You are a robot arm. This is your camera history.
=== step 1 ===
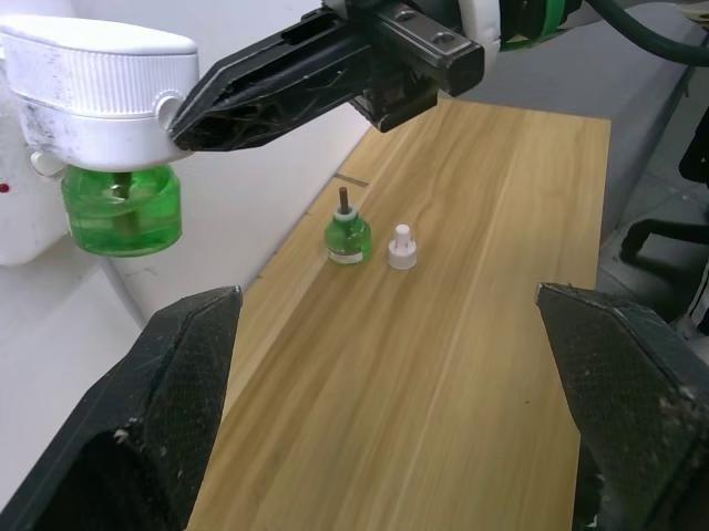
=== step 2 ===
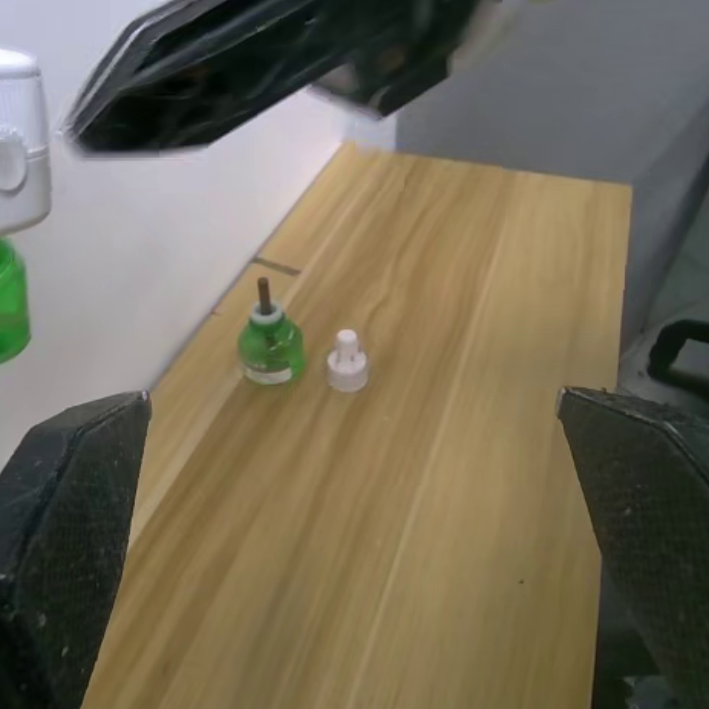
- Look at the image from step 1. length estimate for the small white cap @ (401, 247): 0.04 m
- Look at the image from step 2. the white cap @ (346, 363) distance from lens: 0.41 m
